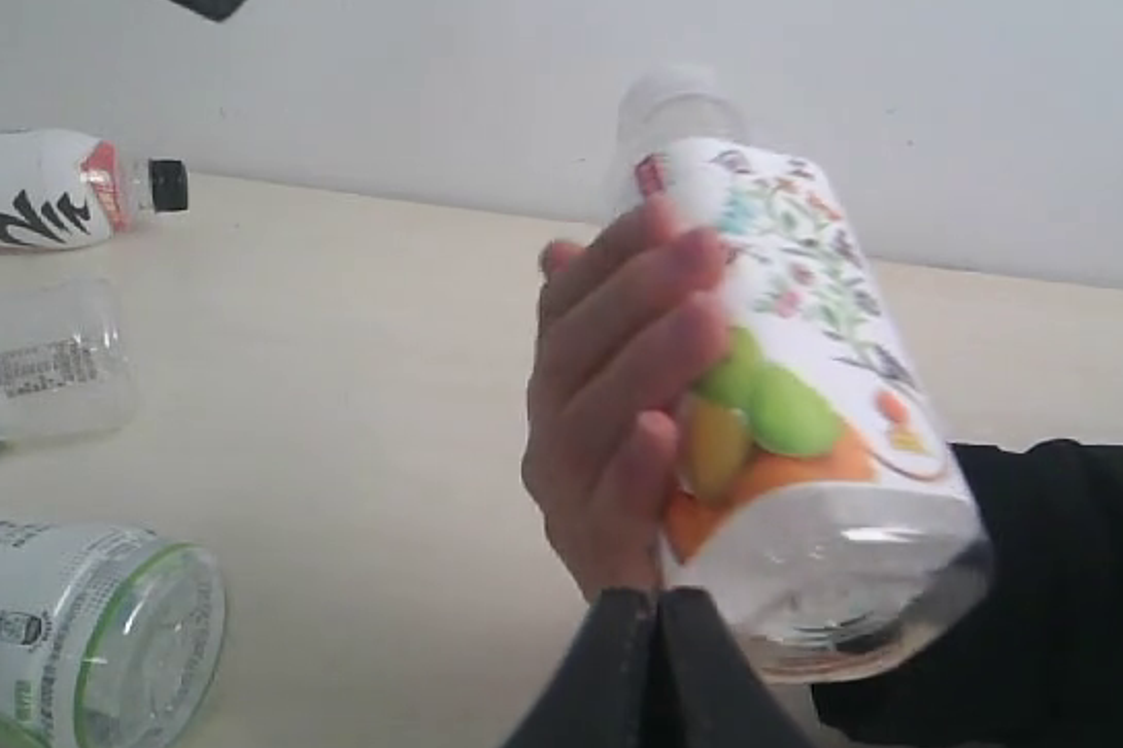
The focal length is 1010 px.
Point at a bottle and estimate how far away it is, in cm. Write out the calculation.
Location: (66, 192)
Opposite edges: (89, 137), (89, 244)
Span in the image = 244 - 137 = 107 px
True span ≈ 6.3 cm
Depth = focal length · true span / span in the image = 1010 · 6.3 / 107 = 59.5 cm
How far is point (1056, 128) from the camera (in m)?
0.64
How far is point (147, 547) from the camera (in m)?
0.29
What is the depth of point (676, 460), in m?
0.20
